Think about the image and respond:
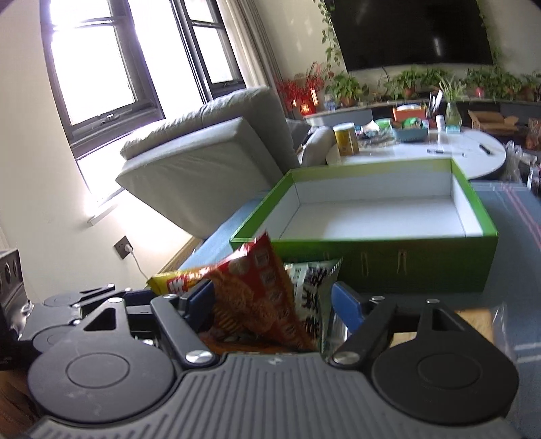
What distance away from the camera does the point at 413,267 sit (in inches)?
7.74

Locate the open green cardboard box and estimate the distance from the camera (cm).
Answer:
(372, 267), 21.5 cm

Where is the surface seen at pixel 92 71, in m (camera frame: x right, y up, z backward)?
(-0.983, 0.833, -0.904)

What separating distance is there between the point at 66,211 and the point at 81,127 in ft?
1.414

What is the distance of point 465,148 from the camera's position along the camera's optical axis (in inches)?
26.63

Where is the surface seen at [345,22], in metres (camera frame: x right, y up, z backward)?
(0.670, 1.881, -1.704)

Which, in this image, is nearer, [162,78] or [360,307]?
[360,307]

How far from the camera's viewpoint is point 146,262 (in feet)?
3.801

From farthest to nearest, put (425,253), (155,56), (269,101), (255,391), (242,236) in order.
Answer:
1. (155,56)
2. (269,101)
3. (242,236)
4. (425,253)
5. (255,391)

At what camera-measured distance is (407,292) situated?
0.213m

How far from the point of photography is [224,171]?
1.997 ft

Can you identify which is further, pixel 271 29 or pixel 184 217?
pixel 271 29

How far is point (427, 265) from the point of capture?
189 mm

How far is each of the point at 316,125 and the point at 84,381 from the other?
2.458 meters

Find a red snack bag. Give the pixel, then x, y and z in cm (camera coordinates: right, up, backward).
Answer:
(257, 290), at (-0.9, -4.0, -14.7)

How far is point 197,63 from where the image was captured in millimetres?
1607

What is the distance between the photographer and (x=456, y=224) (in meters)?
0.271

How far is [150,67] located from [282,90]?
1.356 meters

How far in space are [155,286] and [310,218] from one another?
0.264 meters
